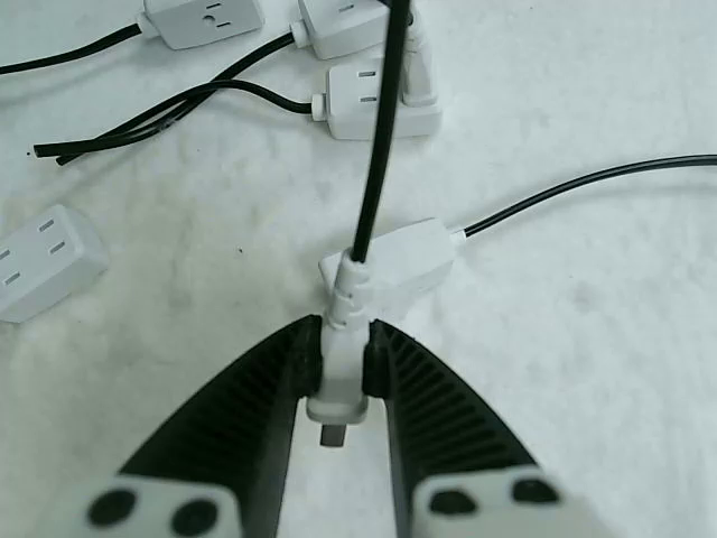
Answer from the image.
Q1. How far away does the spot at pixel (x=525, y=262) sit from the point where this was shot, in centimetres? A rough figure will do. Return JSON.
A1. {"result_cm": 20}

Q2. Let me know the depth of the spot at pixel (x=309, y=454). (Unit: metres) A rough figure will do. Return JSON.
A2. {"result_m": 0.20}

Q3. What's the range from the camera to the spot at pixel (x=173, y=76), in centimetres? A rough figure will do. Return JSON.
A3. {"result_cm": 25}

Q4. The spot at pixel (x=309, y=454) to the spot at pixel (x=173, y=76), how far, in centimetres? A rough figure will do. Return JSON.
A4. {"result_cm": 19}

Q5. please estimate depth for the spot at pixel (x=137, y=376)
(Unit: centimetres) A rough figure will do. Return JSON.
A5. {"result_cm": 21}

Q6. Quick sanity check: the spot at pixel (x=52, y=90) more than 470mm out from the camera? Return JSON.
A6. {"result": false}

